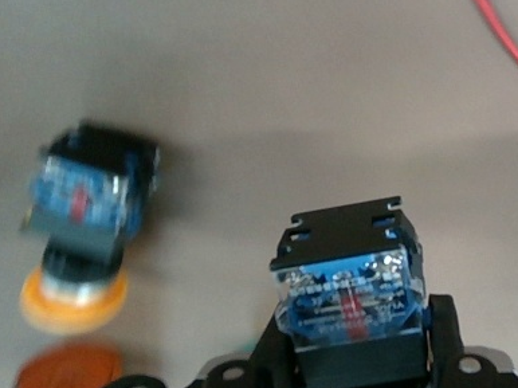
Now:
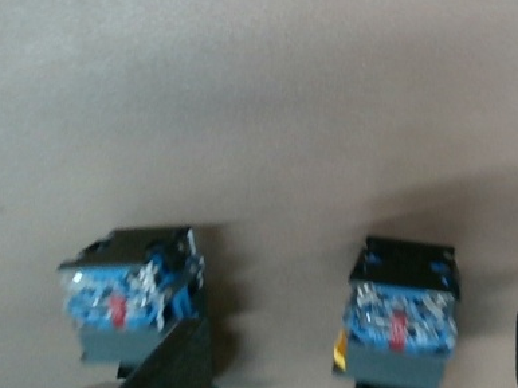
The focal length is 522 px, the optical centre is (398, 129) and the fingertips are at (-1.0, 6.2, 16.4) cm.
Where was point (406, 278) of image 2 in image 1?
[94, 158]
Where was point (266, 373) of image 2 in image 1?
out of view
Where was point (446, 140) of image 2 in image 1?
[156, 52]
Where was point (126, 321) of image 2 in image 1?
out of view
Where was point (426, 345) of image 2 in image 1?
[102, 216]
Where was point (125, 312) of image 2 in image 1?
out of view
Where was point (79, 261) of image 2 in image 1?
out of view
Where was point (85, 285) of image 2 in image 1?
out of view
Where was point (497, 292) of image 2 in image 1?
[192, 187]
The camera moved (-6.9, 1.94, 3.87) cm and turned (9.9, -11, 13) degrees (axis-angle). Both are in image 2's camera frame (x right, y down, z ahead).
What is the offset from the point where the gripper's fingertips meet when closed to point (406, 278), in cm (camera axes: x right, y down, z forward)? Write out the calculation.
In image 1: (94, 158)
Lens distortion: small
Without the rotation = (94, 158) rotated by (-9.9, 11, -13) degrees = (231, 297)
Disparity in x = 231 - 406 = -175 px
Pixels from centre = 231 - 398 = -167 px
Depth = (focal length * move right - pixels from centre * move ahead) / disparity = (522 * (-6.9) - (-167) * 3.87) / (-175) = (-3601.8 - (-646.29)) / (-175) = -2955.51 / (-175) = 16.9 cm
Right of the camera = (x - centre x) * depth / focal length = (406 - 398) * 16.9 / 522 = 0.3 cm
Down from the camera = (y - centre y) * depth / focal length = (278 - 129) * 16.9 / 522 = 4.8 cm
Offset = (right, down, depth) - fingertips = (0.3, 4.8, 16.9) - (-1.0, 6.2, 16.4) = (1.3, -1.4, 0.5) cm
Between the fingers? maybe
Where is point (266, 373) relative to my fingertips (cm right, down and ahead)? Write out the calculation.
In image 1: out of view, so can't triangulate
Depth by eye: about 21.1 cm
Right of the camera: about -5.4 cm
Down from the camera: about 10.0 cm
Offset = (right, down, depth) - fingertips = (-5.4, 10.0, 21.1) - (-1.0, 6.2, 16.4) = (-4.4, 3.8, 4.7) cm
Between the fingers? no
